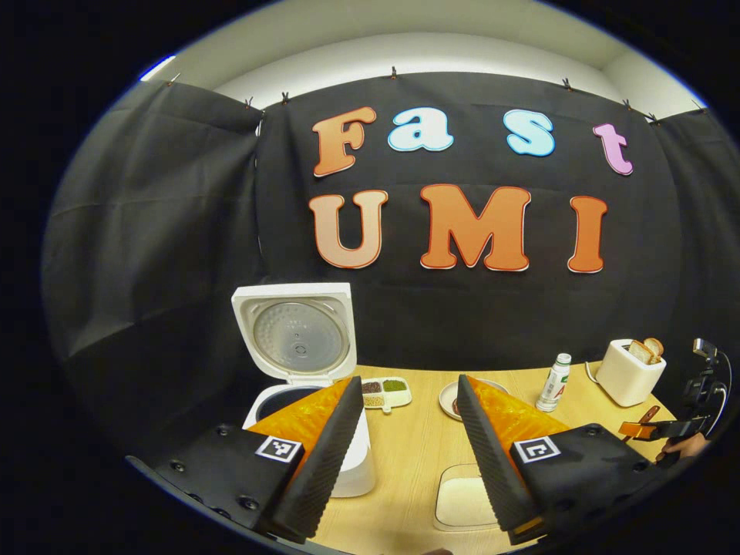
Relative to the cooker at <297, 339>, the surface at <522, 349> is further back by 0.201 m.
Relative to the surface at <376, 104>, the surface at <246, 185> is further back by 0.204 m.
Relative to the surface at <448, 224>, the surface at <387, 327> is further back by 0.160 m.
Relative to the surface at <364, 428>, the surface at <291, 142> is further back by 0.587 m.
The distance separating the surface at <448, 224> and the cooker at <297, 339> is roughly 0.586 m.
